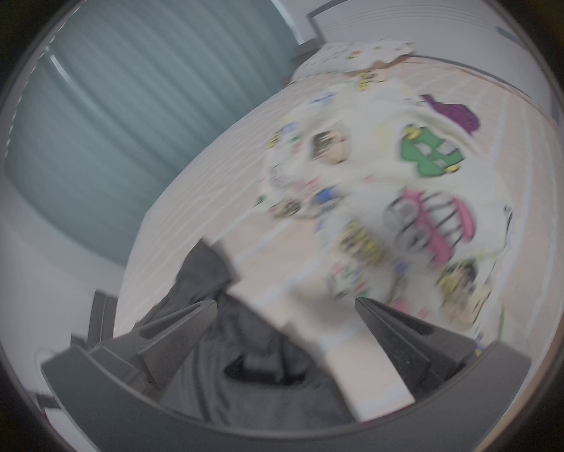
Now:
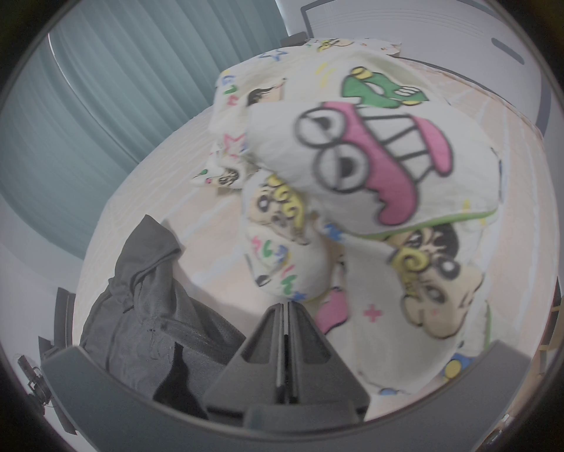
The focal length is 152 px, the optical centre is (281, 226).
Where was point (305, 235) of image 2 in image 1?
[379, 264]
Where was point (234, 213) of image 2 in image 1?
[297, 235]
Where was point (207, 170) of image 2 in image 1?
[264, 196]
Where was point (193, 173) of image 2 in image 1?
[244, 195]
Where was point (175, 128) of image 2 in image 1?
[205, 143]
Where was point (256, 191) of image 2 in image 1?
[340, 230]
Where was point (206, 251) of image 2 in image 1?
[274, 269]
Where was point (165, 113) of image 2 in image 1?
[194, 130]
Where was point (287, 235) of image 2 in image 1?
[363, 263]
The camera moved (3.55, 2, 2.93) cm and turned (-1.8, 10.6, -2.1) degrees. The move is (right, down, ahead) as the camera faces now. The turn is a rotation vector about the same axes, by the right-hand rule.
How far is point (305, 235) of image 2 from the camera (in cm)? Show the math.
Same point in image 1: (379, 264)
Lens distortion: too large to triangulate
Estimated depth ≈ 7.3 cm
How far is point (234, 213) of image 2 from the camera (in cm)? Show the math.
Same point in image 1: (297, 235)
Lens distortion: small
Without the rotation = (297, 235) rotated by (1.8, -10.6, 2.1) degrees = (269, 230)
Parallax in x = 269 − 234 = 35 px
Pixels from centre = 269 − 281 = -12 px
Depth = (focal length × move right − pixels from centre × move ahead) ÷ parallax = (152 × 3.55 − (-12) × 2.93) ÷ 35 = (539.6 − (-35.16)) ÷ 35 = 574.76 ÷ 35 = 16.4 cm
